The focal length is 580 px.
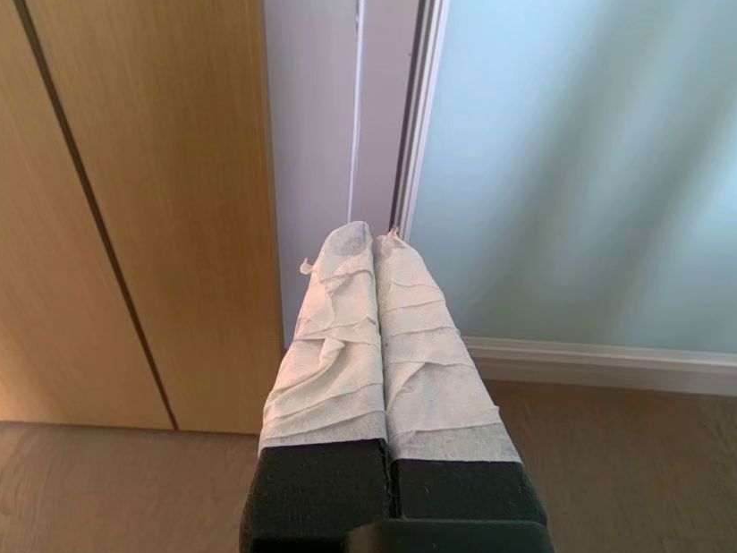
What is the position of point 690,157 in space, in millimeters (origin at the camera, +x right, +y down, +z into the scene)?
(339, -126, 653)

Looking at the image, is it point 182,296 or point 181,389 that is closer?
point 182,296

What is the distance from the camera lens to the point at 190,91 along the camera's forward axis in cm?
41.2

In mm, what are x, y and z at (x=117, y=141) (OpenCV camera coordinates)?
(-197, -106, 441)

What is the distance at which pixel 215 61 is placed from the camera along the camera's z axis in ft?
1.300

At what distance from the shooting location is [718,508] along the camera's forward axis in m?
0.847

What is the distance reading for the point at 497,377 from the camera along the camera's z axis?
94.3 centimetres

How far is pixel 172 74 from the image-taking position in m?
0.401

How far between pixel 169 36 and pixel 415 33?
0.243m

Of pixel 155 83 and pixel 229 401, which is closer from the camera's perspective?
pixel 155 83

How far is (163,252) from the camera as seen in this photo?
540mm

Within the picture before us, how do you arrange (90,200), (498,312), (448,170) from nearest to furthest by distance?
1. (90,200)
2. (448,170)
3. (498,312)

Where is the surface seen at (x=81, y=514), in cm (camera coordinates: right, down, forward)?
(-38.7, 32.1, 75.6)

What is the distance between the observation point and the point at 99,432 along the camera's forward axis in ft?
2.720

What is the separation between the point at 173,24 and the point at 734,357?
0.914 m

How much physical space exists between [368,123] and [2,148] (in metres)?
0.336

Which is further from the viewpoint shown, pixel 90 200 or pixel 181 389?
pixel 181 389

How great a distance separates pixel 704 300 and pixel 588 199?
0.267 m

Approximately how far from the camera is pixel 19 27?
1.209 feet

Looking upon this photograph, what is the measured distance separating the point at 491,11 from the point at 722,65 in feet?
0.744

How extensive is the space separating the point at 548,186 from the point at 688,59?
0.177m

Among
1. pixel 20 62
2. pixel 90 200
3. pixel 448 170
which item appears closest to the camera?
pixel 20 62

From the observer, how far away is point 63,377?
708 millimetres
